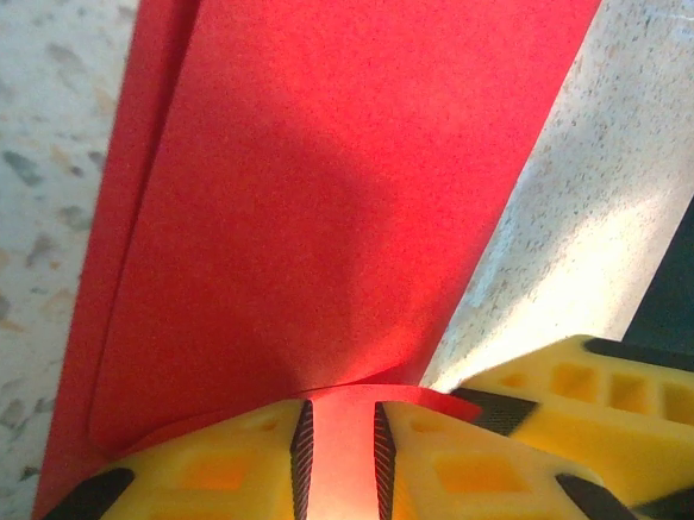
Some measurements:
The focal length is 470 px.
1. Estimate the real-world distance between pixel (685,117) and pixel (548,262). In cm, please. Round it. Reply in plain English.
Around 17 cm.
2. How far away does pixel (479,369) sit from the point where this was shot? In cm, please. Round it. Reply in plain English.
18 cm, roughly.
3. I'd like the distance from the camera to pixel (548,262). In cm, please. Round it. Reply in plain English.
The depth is 18 cm.
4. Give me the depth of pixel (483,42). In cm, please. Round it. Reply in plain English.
Close to 9 cm.
